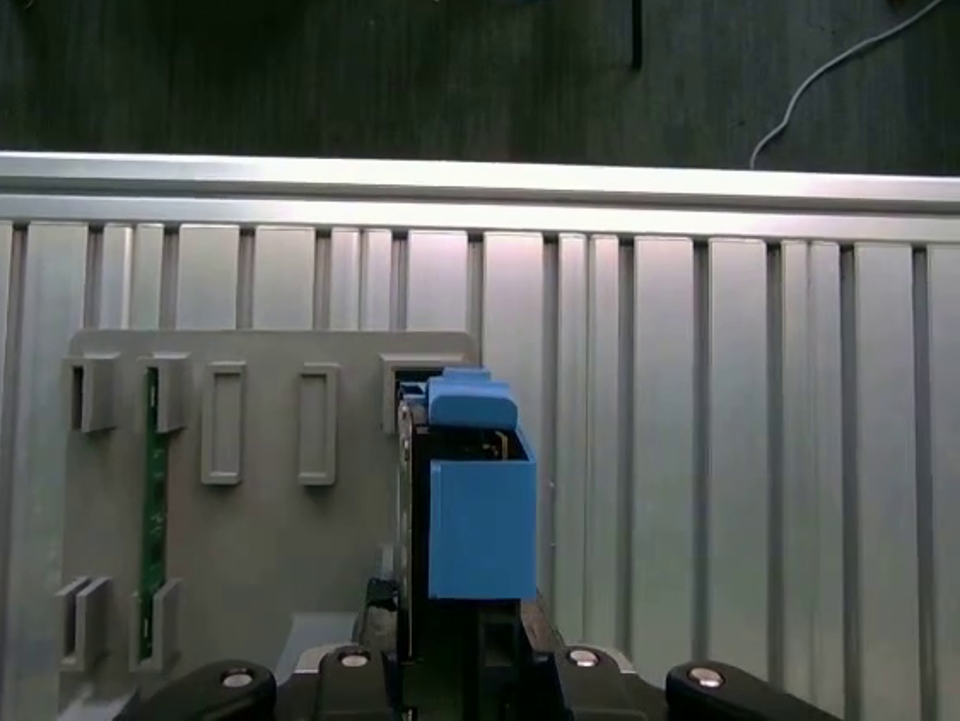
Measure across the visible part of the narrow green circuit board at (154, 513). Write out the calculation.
Real size ≈ 11.4 cm
Edge pixels: (149, 657), (158, 413)
Apparent size = √((158 − 149)² + (657 − 413)²) = 244 px
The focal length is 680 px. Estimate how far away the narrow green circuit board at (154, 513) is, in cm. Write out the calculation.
Depth = focal length × real size / apparent size = 680 × 11.4 / 244 = 31.8 cm
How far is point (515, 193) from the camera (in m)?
0.36
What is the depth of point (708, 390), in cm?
35.5
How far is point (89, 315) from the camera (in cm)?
35.0
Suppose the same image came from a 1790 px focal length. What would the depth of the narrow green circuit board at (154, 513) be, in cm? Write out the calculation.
Depth = focal length × real size / apparent size = 1790 × 11.4 / 244 = 83.6 cm
